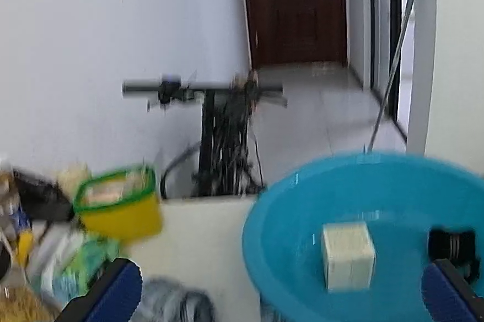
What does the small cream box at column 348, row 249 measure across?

0.06 m

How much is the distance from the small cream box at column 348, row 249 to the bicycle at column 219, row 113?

0.64 m

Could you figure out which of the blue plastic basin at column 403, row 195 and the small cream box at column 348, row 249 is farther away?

The blue plastic basin

